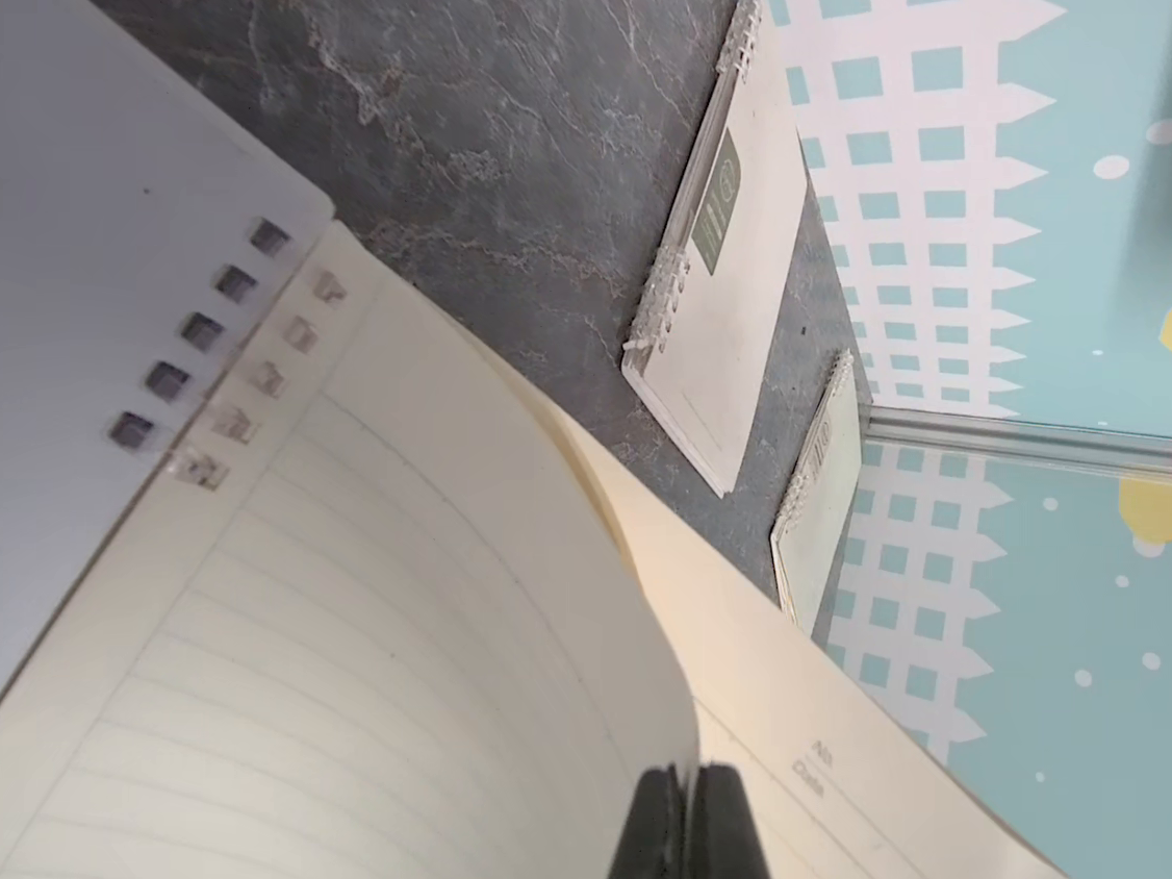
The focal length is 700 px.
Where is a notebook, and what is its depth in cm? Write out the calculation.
Location: (701, 335)
Opposite edges: (674, 441), (772, 36)
Apparent size = sqrt((772 - 674)^2 + (441 - 36)^2) = 417 px
Real size ≈ 21.3 cm
Distance from the camera = focal length * real size / apparent size = 700 * 21.3 / 417 = 35.8 cm
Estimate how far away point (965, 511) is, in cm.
81.0
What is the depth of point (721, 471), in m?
0.40
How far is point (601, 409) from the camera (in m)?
0.29
